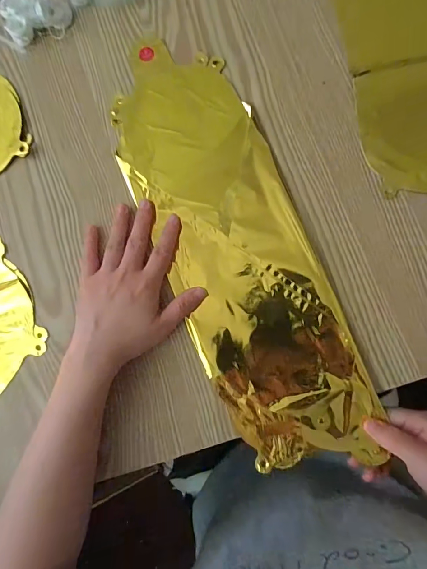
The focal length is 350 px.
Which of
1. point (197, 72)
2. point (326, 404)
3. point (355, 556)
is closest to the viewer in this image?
point (355, 556)

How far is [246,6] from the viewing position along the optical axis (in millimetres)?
349

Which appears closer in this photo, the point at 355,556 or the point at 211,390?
the point at 355,556

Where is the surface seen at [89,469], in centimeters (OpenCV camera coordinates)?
(-10.8, 16.1, 30.0)

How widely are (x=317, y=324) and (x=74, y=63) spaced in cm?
35.8

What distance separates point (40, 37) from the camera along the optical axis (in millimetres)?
357

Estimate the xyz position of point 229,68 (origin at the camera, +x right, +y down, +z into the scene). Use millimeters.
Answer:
(17, -217, 346)

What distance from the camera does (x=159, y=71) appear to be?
0.349 m

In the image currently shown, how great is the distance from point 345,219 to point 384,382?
153 mm

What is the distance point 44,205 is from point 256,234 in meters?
0.215

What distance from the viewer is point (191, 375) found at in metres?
0.326

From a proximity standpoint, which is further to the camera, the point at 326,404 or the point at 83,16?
the point at 83,16

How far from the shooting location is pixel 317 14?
0.338 meters

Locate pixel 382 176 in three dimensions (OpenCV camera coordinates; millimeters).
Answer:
(159, -102, 325)

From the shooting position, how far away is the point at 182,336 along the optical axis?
12.90 inches

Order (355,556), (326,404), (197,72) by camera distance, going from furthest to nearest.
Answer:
(197,72) → (326,404) → (355,556)

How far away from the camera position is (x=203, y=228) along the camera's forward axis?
0.334 m

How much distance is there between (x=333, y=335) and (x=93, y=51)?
370 millimetres

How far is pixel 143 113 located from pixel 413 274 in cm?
30.4

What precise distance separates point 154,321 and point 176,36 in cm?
28.9

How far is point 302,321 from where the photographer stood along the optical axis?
32.0 centimetres

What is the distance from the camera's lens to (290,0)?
1.124 feet
